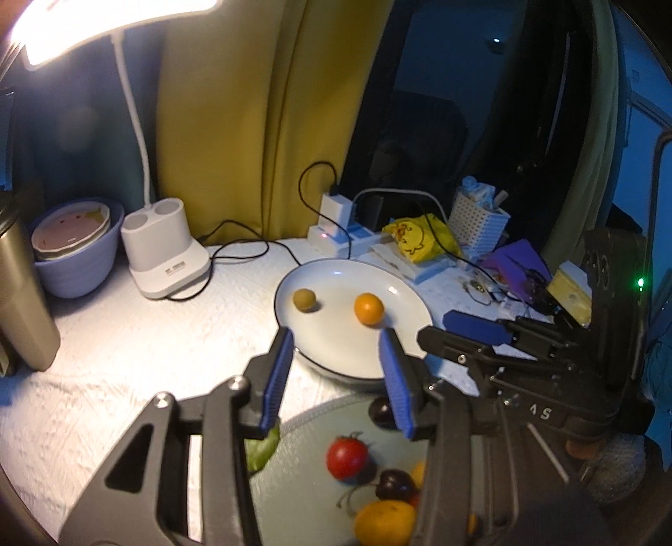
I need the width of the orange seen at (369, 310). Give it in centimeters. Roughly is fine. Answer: ~3 cm
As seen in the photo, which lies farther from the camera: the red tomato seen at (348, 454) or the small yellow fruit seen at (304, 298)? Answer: the small yellow fruit
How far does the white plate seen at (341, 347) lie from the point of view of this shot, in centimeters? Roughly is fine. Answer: ~25 cm
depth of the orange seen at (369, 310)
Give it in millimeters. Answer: ~274 mm
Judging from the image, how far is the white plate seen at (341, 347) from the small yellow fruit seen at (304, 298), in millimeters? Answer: ~66 mm
